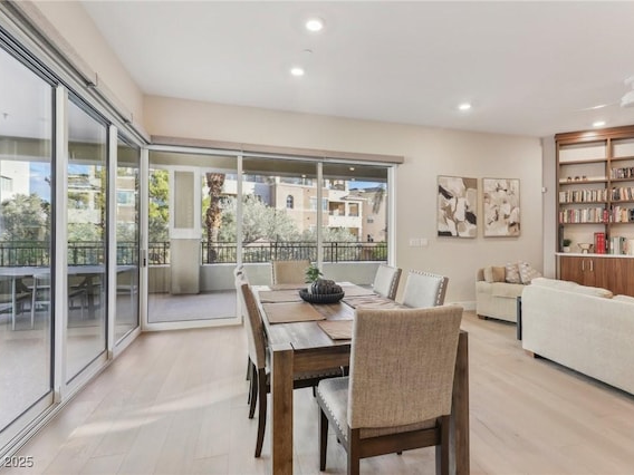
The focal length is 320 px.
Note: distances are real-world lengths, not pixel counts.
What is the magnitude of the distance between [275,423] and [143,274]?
3303 mm

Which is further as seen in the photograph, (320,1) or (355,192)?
(355,192)

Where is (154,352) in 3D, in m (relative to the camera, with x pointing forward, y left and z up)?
(3.40, 1.67, -1.19)

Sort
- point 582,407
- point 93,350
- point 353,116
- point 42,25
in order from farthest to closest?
point 353,116, point 93,350, point 582,407, point 42,25

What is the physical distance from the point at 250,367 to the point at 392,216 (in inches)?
130

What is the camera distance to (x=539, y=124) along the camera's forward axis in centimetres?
481

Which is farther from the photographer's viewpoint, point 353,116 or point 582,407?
point 353,116

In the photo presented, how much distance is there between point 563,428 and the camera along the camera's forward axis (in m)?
2.01

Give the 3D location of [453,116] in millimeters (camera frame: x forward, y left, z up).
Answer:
(4553, -1947, 1723)

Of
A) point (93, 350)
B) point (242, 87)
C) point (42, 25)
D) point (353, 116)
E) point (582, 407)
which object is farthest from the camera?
point (353, 116)

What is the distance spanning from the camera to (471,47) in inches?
111

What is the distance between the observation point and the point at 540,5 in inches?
89.4

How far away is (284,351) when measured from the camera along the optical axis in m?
1.43

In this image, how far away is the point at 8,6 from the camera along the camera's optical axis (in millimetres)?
1602

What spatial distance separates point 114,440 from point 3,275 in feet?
4.01

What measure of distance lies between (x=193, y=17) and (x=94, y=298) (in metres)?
2.53

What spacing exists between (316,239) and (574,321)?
3.08 meters

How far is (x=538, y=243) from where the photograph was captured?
5.43 m

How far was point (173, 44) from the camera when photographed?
9.52 feet

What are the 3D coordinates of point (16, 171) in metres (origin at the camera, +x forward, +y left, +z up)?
(2.14, 1.92, 0.43)

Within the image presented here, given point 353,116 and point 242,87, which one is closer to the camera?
point 242,87

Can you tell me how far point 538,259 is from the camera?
5445 mm

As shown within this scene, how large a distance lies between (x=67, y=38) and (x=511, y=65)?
12.2 feet
